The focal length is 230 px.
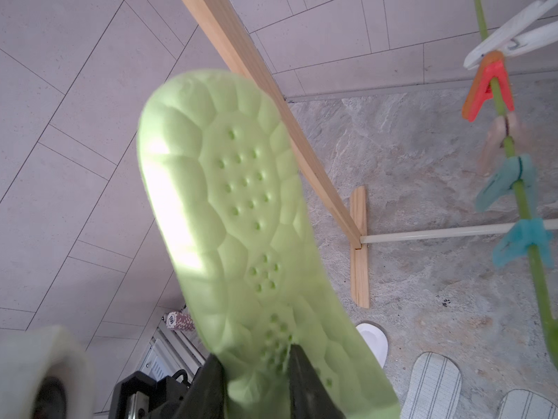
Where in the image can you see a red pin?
[489,90]

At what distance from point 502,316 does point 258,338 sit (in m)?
0.415

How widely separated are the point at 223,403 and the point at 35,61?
596 millimetres

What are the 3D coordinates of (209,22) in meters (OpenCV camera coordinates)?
(-0.045, -0.110, 0.150)

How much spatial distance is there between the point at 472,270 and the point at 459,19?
1.301 feet

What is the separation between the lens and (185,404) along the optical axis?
0.059 m

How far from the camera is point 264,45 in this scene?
0.667 m

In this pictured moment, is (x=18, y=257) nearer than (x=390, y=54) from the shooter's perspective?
Yes

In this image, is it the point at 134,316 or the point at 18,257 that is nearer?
the point at 18,257

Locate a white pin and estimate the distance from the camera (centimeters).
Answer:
(515, 32), 18.7 centimeters

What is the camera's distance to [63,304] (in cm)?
46.6

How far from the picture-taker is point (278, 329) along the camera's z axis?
0.291 feet

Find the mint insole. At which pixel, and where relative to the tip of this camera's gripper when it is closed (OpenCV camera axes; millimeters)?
[238,217], offset (-5, -53, -9)

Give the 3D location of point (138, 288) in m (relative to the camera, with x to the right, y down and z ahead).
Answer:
(-0.385, 0.202, 0.591)

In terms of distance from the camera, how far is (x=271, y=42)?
65.0 cm

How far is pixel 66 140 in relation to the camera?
428 mm

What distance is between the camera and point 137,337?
0.616 metres

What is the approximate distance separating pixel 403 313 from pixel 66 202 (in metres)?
0.668

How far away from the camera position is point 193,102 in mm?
74

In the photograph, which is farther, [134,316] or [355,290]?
[134,316]
